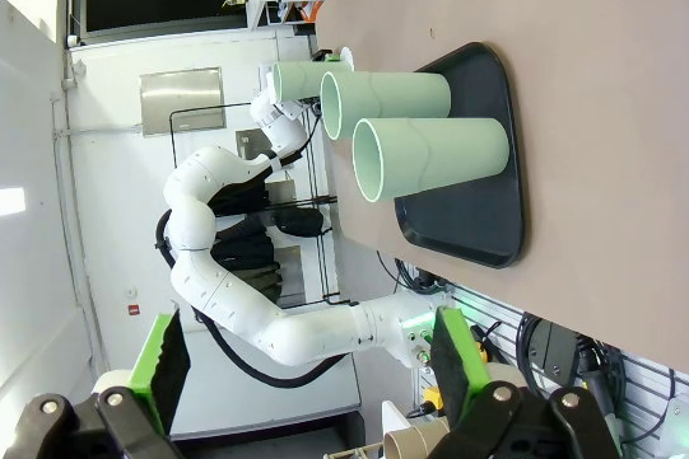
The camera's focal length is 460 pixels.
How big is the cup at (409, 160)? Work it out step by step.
Actual size: about 17.2 cm
Opposite edges: (353, 160), (507, 160)
Size in pixels = 507 - 353 = 154 px
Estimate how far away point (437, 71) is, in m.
0.590
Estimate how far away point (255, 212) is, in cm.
418.2
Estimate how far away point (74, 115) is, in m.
3.883
